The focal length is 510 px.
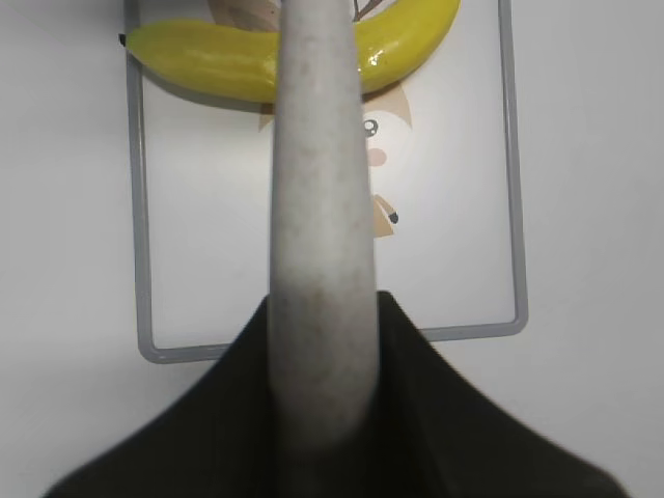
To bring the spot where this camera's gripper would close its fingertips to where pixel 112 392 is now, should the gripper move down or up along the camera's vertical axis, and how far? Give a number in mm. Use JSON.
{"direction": "down", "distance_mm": 62}

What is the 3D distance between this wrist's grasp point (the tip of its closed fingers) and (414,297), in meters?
0.172

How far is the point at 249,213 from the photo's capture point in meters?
0.278

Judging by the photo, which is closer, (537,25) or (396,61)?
(396,61)

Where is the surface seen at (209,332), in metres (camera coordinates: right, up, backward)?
(-0.068, -0.055, -0.276)

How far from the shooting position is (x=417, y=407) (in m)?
0.074

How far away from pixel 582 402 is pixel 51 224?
1.031ft

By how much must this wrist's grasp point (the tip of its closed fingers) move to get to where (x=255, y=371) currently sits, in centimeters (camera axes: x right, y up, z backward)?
(-1.2, 0.2, 3.6)

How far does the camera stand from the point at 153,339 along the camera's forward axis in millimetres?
273

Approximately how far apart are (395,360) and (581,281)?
0.823ft

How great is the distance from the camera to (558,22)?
0.971 ft

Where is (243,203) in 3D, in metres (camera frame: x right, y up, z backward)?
(-0.050, 0.014, -0.277)

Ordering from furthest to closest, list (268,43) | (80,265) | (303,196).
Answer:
1. (80,265)
2. (268,43)
3. (303,196)

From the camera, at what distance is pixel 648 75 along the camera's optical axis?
30.2 centimetres

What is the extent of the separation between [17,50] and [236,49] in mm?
122

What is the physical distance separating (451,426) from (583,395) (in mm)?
275

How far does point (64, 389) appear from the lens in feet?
0.901

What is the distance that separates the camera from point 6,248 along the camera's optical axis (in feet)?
0.887

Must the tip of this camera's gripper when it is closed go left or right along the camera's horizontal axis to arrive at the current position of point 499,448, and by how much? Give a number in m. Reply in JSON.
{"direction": "right", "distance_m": 0.022}

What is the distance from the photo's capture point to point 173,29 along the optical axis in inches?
9.71

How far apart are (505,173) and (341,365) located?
241 millimetres

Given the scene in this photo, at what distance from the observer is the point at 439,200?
28.7cm

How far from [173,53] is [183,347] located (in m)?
0.151

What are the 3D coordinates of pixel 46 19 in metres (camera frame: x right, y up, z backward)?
(-0.152, 0.112, -0.271)

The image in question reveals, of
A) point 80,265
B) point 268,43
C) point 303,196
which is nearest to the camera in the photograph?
point 303,196

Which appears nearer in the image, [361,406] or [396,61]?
[361,406]
